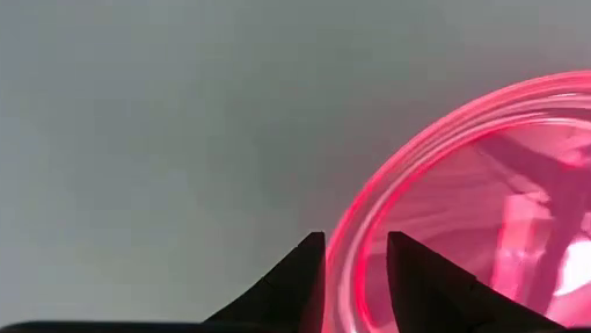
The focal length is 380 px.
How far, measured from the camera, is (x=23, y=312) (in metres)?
0.126

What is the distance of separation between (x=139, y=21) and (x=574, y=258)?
0.155 metres

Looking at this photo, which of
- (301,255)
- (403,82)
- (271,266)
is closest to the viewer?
(301,255)

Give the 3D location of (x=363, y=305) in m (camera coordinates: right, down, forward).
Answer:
(0.024, 0.049, 0.130)

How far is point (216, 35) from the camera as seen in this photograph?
0.097 m

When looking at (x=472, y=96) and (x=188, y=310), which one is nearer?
(x=472, y=96)

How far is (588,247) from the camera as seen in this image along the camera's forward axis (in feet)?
0.405

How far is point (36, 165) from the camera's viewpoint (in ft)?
0.350

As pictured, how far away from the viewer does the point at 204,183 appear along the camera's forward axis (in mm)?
113

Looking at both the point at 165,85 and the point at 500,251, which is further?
the point at 500,251

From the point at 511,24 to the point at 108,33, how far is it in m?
0.106

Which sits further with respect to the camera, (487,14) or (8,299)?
(8,299)

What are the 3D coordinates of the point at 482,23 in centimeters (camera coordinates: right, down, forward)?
(5.2, -3.9, 10.1)

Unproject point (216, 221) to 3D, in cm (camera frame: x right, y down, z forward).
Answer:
(-2.5, 1.7, 11.9)

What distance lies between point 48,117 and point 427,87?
10.3cm

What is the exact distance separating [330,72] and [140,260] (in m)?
0.084

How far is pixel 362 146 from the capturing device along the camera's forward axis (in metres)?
0.113

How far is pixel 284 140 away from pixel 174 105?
0.031 m

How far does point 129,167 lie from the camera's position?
0.359 feet

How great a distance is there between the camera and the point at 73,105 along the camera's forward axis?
0.331ft

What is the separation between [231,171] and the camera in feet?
0.369

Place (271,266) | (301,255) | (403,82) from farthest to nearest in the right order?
(271,266)
(403,82)
(301,255)

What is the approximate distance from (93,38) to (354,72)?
66 millimetres
